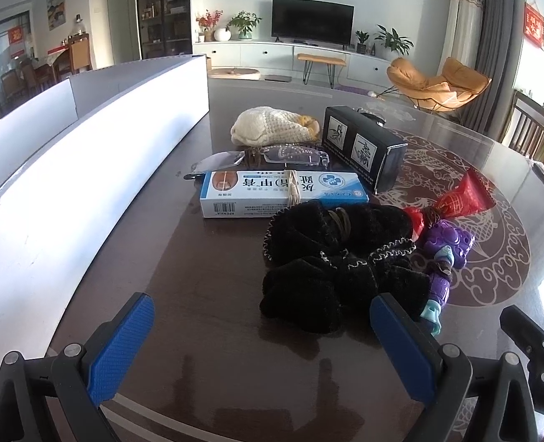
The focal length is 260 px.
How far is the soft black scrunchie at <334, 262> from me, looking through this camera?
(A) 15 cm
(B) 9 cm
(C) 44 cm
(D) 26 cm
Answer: A
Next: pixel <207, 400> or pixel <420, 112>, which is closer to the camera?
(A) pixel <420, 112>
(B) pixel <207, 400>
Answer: B
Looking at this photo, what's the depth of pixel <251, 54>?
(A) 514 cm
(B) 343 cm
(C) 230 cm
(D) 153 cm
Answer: C
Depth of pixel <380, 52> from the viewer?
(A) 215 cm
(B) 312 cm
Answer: A
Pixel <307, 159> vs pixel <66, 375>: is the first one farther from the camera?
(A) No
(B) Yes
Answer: B
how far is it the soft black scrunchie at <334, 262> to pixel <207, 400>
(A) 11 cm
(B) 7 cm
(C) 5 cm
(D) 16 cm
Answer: A
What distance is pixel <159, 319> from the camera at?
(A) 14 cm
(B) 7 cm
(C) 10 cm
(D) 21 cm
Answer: A
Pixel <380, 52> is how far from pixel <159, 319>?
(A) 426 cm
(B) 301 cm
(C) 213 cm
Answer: B
